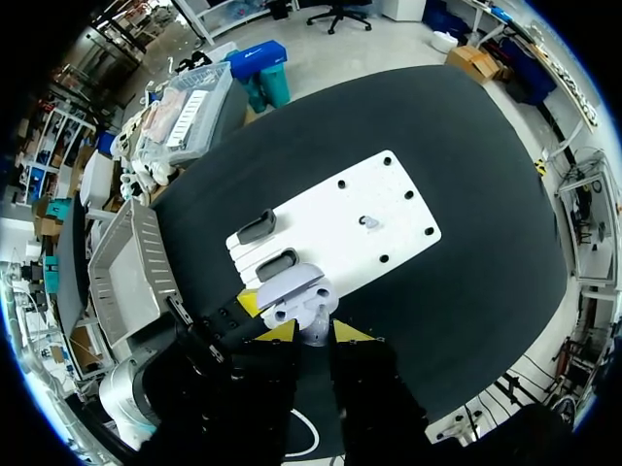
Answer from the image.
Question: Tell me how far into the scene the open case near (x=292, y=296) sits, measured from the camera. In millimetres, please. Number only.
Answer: 129

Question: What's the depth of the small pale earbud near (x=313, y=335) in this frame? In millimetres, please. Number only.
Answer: 109

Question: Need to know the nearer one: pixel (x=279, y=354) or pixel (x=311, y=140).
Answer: pixel (x=279, y=354)

